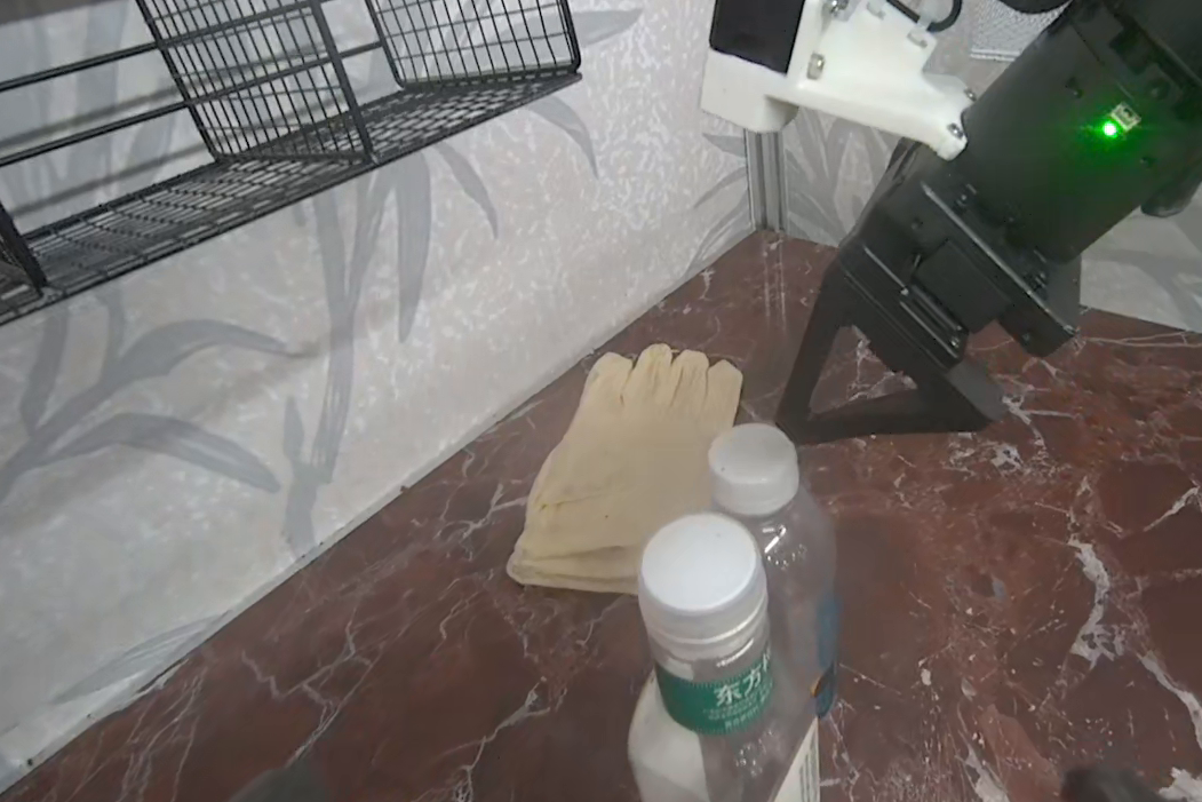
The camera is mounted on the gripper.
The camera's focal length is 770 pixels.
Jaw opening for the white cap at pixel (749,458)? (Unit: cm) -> To fit around the white cap at pixel (749,458), the fingers should spread 3.7 centimeters.
